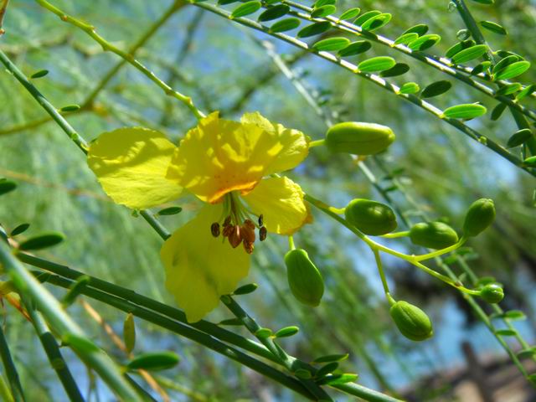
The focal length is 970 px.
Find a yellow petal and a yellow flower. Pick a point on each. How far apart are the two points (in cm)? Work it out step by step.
Yellow petal: pixel (234, 156), depth ≈ 13.6 cm
Yellow flower: pixel (217, 184), depth ≈ 13.8 cm
Gap in the image plane ≈ 0.5 cm
Depth gap = 13.8 − 13.6 = 0.2 cm
Total distance = √(gap in the image plane² + depth gap²) = √(0.5² + 0.2²) = 0.5 cm
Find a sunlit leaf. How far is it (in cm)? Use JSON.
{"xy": [465, 111], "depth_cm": 13.4}
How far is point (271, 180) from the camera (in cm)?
14.0
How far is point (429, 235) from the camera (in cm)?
13.0
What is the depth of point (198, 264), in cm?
13.8
